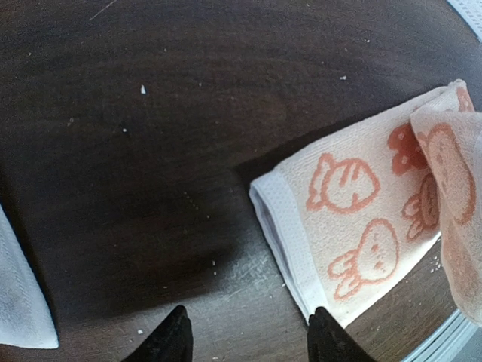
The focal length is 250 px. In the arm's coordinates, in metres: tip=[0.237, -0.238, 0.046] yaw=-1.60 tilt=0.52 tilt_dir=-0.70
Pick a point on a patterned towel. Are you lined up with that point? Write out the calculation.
Patterned towel: pixel (352, 210)
Spot straight below the gripper: (226, 285)
Error right in the image ≈ 0.077 m
Error up in the image ≈ 0.038 m
Image right, in the arm's axes = (cos(yaw), sin(yaw)) = (cos(-1.60), sin(-1.60)) = (-0.029, -1.000)
Image up, in the arm's axes = (-sin(yaw), cos(yaw)) = (1.000, -0.029)
Move = error right * image right + error up * image up = 0.077 * (-0.029, -1.000) + 0.038 * (1.000, -0.029) = (0.036, -0.078) m
Goal = tip + move = (0.237, -0.238) + (0.036, -0.078) = (0.273, -0.316) m
Length of the move = sqrt(0.036^2 + (-0.078)^2) = 0.086 m
Lined up (within 0.02 m)? 0.086 >= 0.02, so no
